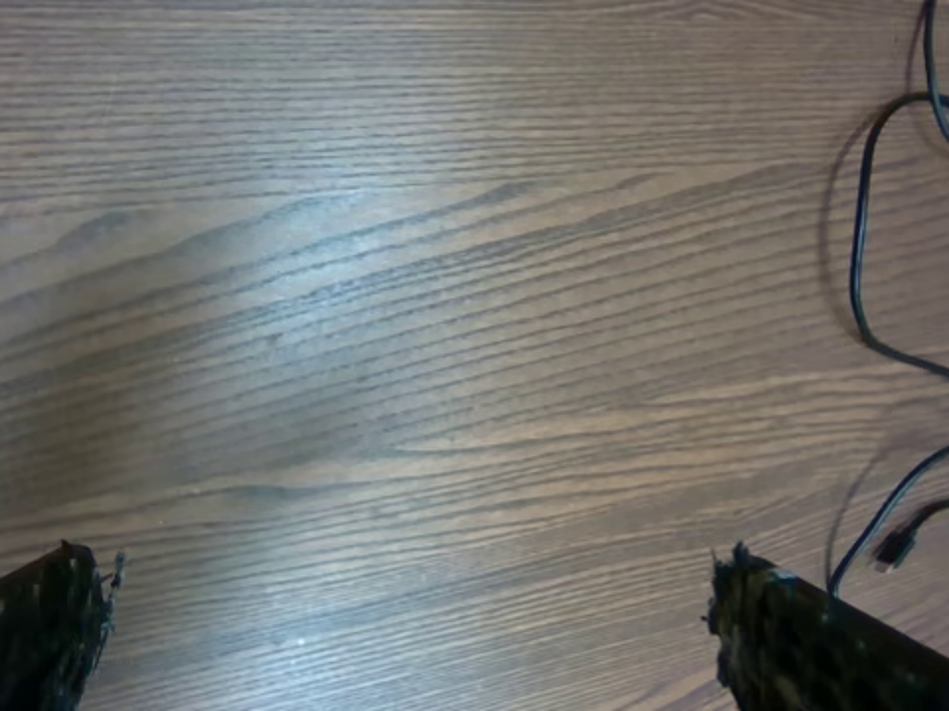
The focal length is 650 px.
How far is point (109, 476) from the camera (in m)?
0.272
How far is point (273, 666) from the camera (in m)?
0.298
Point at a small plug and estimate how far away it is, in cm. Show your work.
Pixel: (894, 550)
Edge pixels: (877, 569), (910, 529)
Span in the image = √((910 - 877)² + (569 - 529)²) = 52 px
Actual span ≈ 3.4 cm
Distance = focal length · actual span / span in the image = 650 · 3.4 / 52 = 42.5 cm
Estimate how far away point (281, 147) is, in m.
0.283
